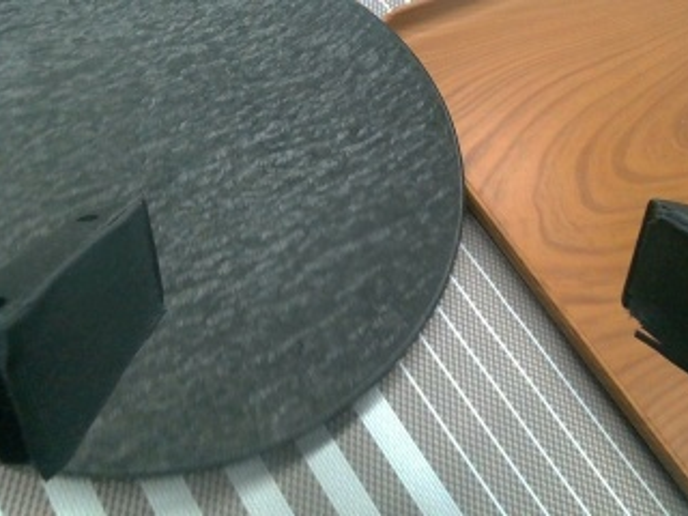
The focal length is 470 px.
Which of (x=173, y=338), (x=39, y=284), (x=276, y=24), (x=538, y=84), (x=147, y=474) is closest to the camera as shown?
(x=39, y=284)

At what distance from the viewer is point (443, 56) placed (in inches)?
8.87

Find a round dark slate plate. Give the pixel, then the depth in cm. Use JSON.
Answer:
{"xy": [209, 194], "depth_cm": 17.4}

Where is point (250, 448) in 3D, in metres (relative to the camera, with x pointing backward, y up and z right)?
(-0.132, -0.053, -0.026)

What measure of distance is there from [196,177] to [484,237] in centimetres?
11.7

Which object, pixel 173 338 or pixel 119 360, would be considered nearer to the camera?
pixel 119 360

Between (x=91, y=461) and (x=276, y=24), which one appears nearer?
(x=91, y=461)

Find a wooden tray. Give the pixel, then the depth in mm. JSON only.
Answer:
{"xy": [607, 138], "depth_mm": 218}

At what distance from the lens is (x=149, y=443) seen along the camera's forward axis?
0.131 m

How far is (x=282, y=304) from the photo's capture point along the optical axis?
15.7cm

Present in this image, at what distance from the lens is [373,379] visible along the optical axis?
5.66 inches

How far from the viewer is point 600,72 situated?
0.770ft

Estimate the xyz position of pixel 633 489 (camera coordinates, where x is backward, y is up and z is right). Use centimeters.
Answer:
(-16.3, -8.4, 10.5)

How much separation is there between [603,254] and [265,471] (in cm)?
15.9

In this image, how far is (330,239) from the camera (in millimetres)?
168

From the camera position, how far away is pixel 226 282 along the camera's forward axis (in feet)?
0.525

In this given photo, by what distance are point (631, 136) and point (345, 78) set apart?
14.3 cm

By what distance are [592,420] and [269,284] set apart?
0.425 feet

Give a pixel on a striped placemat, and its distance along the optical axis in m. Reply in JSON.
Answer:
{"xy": [467, 428], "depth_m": 0.163}

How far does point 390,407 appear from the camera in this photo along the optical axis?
16.3 cm
